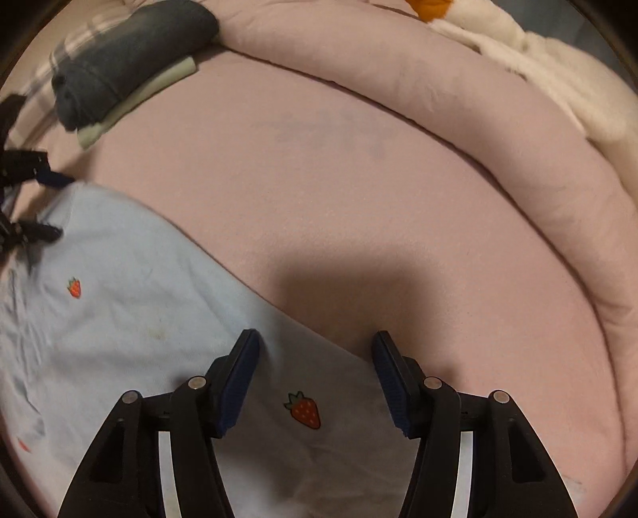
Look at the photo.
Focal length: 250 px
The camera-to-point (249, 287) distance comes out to 4in.
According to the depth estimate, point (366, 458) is 3in from the camera.
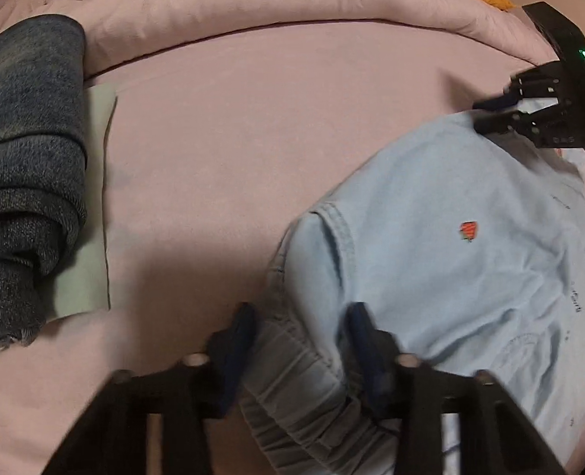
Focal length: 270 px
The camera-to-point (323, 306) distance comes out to 4in.
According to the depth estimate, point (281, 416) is 3in from the camera.
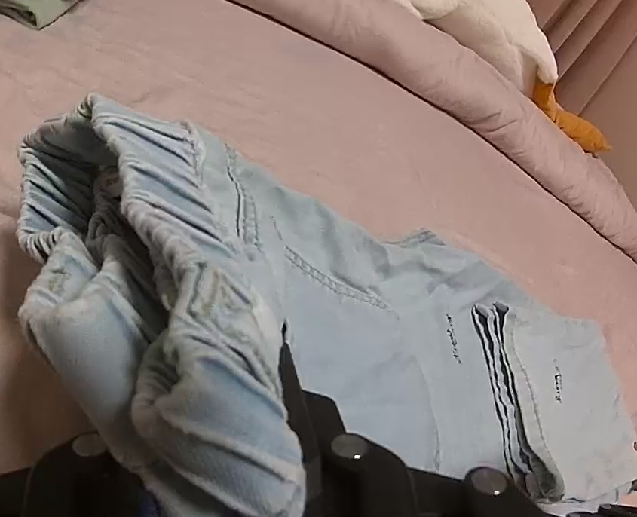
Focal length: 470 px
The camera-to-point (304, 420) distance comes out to 3in.
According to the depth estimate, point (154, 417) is 3in from the camera.
